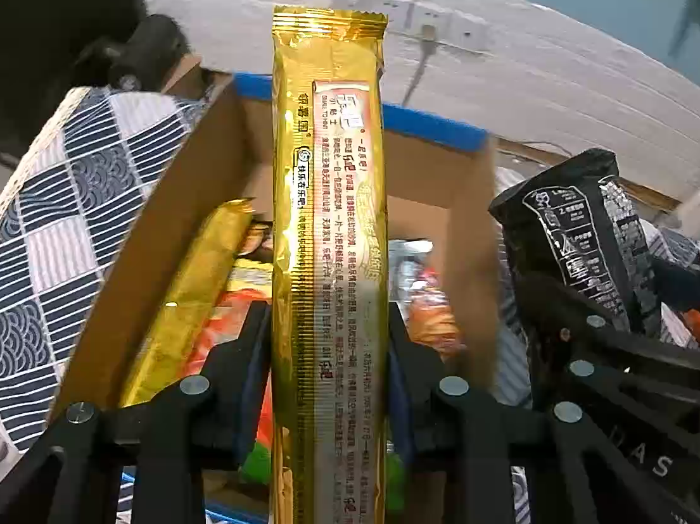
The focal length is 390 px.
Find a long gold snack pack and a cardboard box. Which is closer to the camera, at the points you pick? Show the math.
Long gold snack pack: at (328, 331), depth ≈ 9.4 cm
Cardboard box: at (441, 163), depth ≈ 32.4 cm
Compare the depths: 9.4 < 32.4
Answer: long gold snack pack
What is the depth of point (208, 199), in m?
0.322
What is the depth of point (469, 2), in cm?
66.9
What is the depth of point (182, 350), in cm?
24.5
